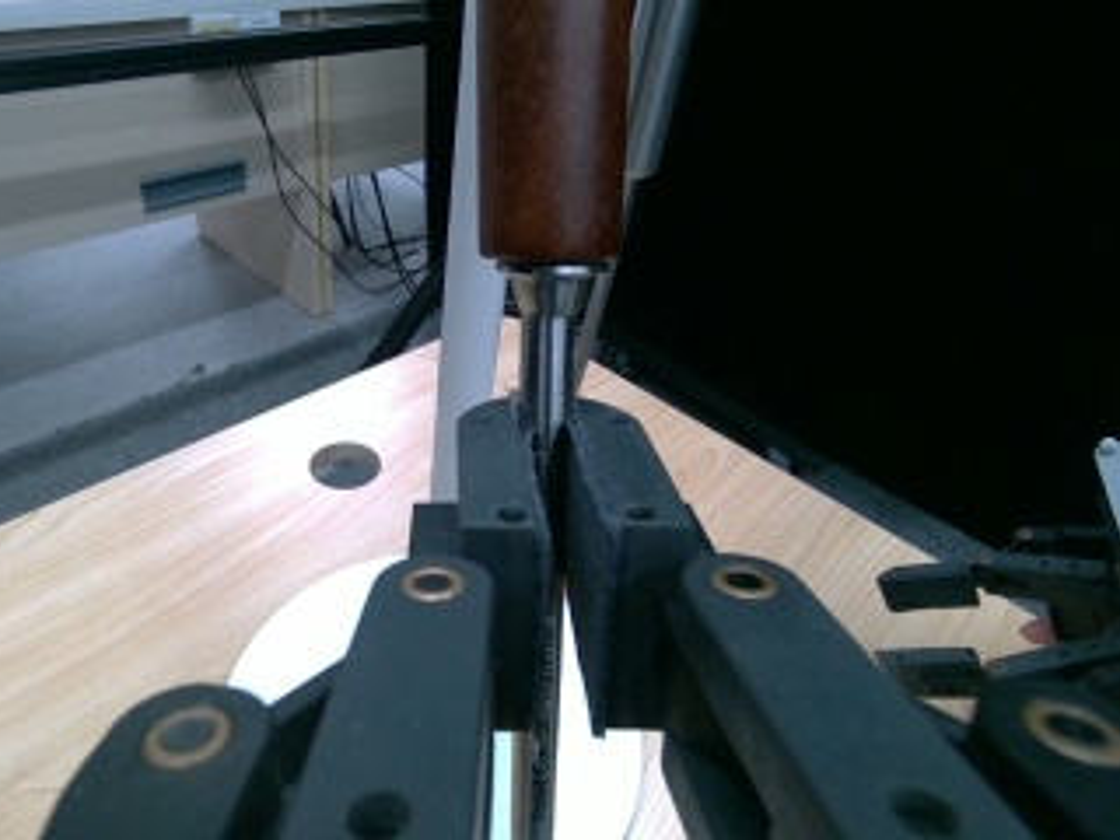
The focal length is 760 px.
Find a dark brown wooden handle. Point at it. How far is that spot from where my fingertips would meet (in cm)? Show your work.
Where the fingertips would meet: pixel (527, 470), depth ≈ 11.4 cm
Dark brown wooden handle: pixel (551, 43), depth ≈ 8.9 cm
Ahead = object depth - fingertip depth = 8.9 - 11.4 = -2.5 cm
Right of the fingertips ≈ 0.1 cm
Down from the fingertips ≈ -5.2 cm
Straight-line distance = √(ahead² + right² + down²) = √((-2.5)² + 0.1² + (-5.2)²) = 5.8 cm
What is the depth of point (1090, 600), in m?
0.322
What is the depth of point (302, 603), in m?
0.423
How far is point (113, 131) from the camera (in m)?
1.282
